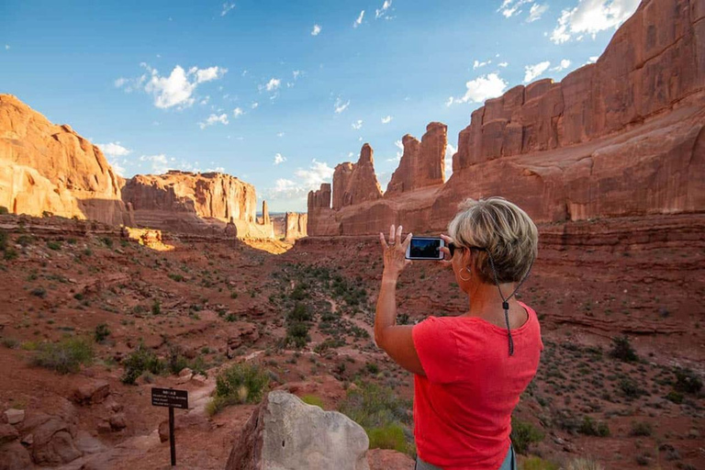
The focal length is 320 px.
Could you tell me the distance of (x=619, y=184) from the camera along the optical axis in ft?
66.4

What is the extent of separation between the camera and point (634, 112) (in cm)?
2238

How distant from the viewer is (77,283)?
1508 centimetres

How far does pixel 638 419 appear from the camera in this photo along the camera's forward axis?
30.6ft

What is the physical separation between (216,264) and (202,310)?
17.4 meters

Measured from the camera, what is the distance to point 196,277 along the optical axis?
85.5 ft

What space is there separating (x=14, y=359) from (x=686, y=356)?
76.7 ft

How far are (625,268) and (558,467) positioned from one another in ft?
54.8

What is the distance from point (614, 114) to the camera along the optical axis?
23641 millimetres

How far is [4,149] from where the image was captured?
22.8 m

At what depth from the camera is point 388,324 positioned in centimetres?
142

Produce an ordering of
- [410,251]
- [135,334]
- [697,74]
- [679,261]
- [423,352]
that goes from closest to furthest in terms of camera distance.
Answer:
1. [423,352]
2. [410,251]
3. [135,334]
4. [679,261]
5. [697,74]

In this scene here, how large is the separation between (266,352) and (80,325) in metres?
7.08

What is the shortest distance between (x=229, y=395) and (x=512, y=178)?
29348 millimetres

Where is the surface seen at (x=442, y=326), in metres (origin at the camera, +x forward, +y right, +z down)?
(1.15, 0.33, 0.33)

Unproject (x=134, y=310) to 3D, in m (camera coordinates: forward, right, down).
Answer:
(15.65, -10.82, 3.76)

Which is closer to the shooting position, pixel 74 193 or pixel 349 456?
pixel 349 456

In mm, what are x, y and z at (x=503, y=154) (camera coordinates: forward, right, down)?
(31734, 15200, -8085)

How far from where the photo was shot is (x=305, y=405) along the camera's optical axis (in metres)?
3.10

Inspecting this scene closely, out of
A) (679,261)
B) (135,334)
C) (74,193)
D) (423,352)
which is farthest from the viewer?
(74,193)

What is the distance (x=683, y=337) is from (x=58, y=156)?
4562 centimetres

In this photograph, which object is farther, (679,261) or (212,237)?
(212,237)
